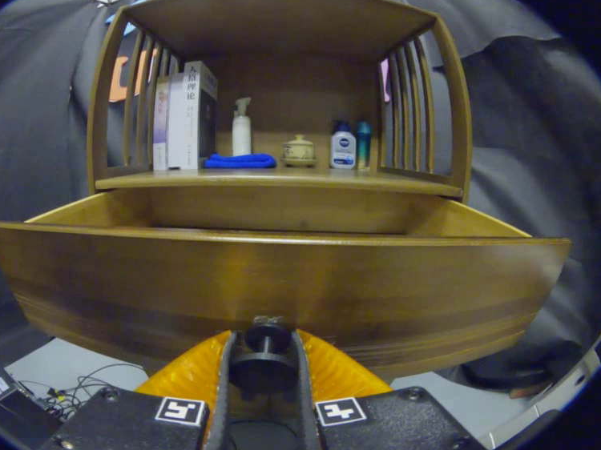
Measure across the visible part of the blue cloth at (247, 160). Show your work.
Real span ≈ 13.9 cm
Edge pixels: (204, 160), (276, 160)
Span in pixels = 276 - 204 = 72 px
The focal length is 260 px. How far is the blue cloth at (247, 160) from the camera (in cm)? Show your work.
Distance = focal length * real span / span in pixels = 260 * 13.9 / 72 = 50.2 cm
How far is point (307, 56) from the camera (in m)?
0.512
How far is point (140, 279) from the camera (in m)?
0.138
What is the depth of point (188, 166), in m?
0.469
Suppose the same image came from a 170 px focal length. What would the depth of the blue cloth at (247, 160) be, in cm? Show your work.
Distance = focal length * real span / span in pixels = 170 * 13.9 / 72 = 32.8 cm
